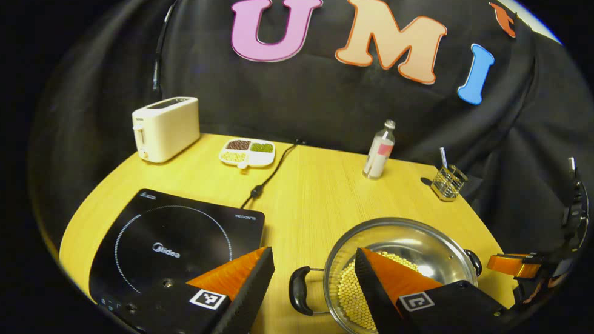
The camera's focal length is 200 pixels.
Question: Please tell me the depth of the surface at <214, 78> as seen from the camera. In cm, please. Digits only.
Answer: 57.8

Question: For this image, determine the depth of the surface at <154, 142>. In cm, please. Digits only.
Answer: 42.1

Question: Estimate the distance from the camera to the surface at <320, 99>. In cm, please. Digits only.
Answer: 58.6

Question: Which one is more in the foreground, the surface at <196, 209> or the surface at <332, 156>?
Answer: surface at <196, 209>

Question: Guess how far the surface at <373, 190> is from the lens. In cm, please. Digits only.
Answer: 48.2

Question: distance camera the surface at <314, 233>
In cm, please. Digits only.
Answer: 34.1

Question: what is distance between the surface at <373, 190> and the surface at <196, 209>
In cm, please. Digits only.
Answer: 41.8

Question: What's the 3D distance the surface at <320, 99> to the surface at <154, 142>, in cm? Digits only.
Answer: 51.9

